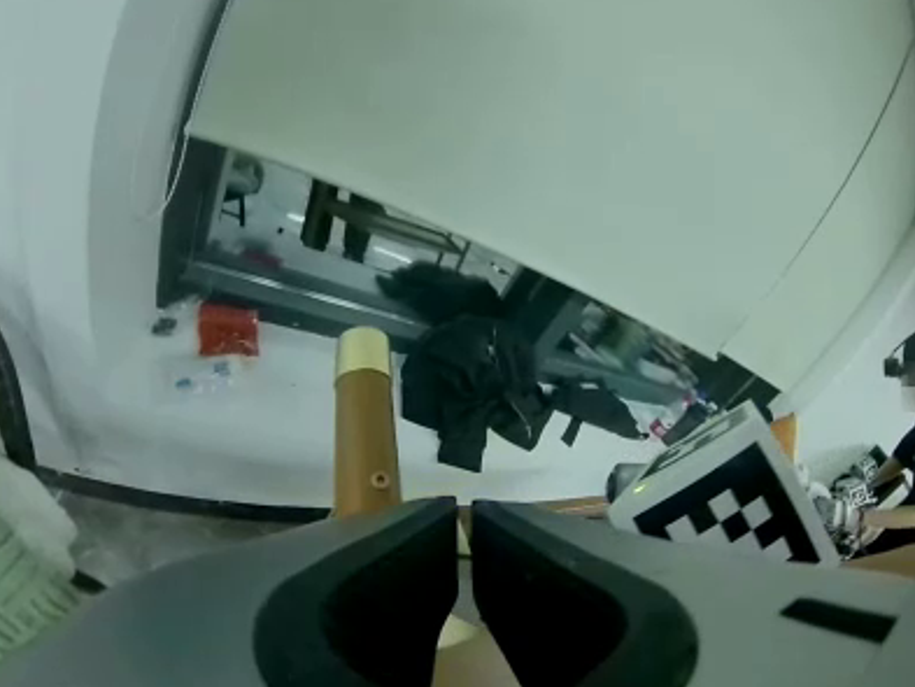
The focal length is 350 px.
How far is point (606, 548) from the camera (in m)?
0.069
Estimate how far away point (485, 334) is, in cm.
84.0
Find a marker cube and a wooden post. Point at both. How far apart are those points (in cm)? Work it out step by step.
Marker cube: pixel (727, 494), depth: about 9.4 cm
Wooden post: pixel (364, 429), depth: about 14.4 cm
Difference across the image: about 13.0 cm
Depth difference = 14.4 - 9.4 = 5.0 cm
Distance = sqrt(difference across the image^2 + depth difference^2) = sqrt(13.0^2 + 5.0^2) = 13.9 cm
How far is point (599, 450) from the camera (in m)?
1.001
